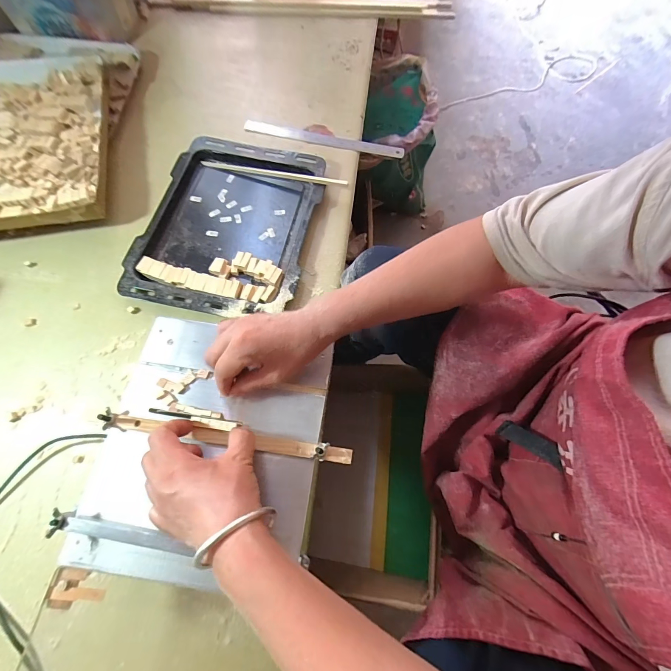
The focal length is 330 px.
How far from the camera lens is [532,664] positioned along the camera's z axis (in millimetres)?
315

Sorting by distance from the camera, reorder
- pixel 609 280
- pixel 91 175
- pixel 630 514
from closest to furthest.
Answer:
pixel 630 514, pixel 609 280, pixel 91 175

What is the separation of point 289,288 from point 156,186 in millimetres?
334

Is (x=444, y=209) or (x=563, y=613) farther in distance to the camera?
(x=444, y=209)

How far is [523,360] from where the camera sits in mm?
389

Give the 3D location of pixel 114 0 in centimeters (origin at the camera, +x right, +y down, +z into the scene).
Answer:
(-46.8, -71.0, 69.4)

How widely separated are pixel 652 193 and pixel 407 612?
1.764 feet

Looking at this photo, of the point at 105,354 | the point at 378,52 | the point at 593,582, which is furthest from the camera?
the point at 378,52

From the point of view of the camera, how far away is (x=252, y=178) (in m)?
0.623

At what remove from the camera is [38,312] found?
1.650ft

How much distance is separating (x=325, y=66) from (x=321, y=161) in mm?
335

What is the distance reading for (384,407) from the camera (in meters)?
0.747

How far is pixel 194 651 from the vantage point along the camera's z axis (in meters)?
0.358

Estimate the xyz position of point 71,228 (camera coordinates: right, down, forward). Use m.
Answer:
(-0.452, -0.184, 0.561)

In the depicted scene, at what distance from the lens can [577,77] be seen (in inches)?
76.14

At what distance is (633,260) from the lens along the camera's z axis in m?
0.245

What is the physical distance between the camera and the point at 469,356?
1.322 feet

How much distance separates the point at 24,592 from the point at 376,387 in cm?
62.2

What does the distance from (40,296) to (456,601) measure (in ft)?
2.344

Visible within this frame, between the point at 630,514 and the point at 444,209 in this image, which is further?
the point at 444,209

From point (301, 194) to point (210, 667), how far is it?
0.685 meters

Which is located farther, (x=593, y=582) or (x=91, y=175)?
(x=91, y=175)

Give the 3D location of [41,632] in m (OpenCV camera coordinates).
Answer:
(-0.320, 0.324, 0.357)
